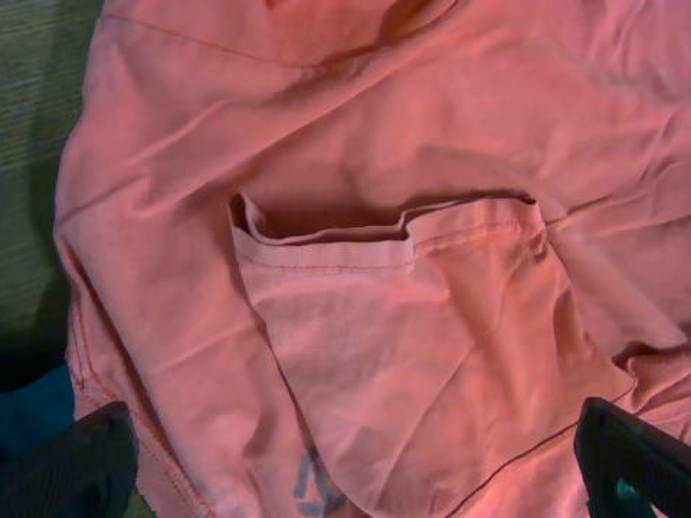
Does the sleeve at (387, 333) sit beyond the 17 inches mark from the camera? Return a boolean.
False
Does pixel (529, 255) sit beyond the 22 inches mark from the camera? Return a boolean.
False
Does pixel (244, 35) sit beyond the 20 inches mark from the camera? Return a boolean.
False
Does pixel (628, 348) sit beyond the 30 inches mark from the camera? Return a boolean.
False
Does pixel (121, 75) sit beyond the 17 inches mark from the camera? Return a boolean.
False
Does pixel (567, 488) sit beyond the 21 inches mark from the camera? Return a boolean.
False
